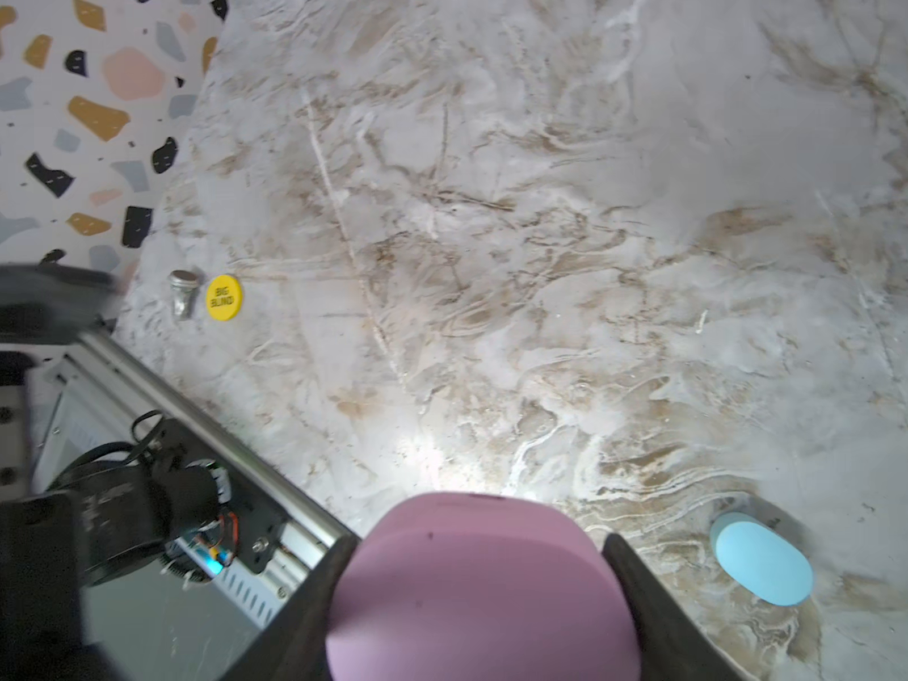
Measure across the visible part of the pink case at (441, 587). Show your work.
Actual span ≈ 5.4 cm
Opposite edges: (336, 587), (621, 587)
Span in the image = 621 - 336 = 285 px
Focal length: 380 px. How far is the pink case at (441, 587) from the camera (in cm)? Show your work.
Distance = focal length · actual span / span in the image = 380 · 5.4 / 285 = 7.2 cm
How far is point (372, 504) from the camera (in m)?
0.37
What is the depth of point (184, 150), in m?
0.47
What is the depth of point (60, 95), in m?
0.42
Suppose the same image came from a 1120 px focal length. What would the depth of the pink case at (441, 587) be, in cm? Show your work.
Distance = focal length · actual span / span in the image = 1120 · 5.4 / 285 = 21.2 cm
